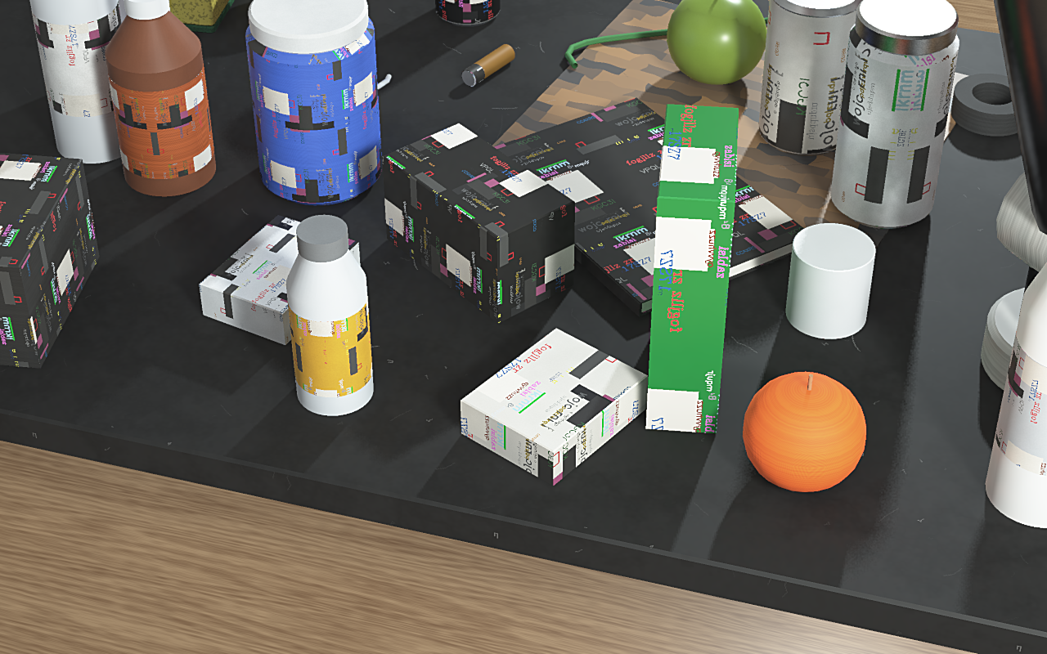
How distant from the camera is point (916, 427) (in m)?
1.17

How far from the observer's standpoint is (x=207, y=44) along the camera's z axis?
1.53m

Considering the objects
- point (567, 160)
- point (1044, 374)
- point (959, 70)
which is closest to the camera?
point (1044, 374)

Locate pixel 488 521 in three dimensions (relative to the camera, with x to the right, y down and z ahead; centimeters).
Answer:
(-2.0, 11.4, 111.0)

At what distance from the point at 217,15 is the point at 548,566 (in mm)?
709

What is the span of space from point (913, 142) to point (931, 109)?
2.6cm

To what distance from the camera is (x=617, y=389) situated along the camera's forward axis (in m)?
1.15

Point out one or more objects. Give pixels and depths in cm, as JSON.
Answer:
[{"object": "bottle", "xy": [160, 101], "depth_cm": 131.3}, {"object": "battery", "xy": [487, 64], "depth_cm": 147.9}]

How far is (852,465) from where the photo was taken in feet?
3.60

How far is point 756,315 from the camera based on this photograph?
1252mm

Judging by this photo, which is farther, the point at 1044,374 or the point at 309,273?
the point at 309,273

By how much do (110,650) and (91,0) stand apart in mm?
790

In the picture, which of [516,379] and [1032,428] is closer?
[1032,428]

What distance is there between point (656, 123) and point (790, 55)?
0.12 metres

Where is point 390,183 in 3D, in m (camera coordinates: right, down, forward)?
(-0.089, -0.097, 1.283)

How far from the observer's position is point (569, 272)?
126.8 centimetres

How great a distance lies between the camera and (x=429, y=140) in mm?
1291

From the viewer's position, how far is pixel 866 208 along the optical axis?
4.303ft
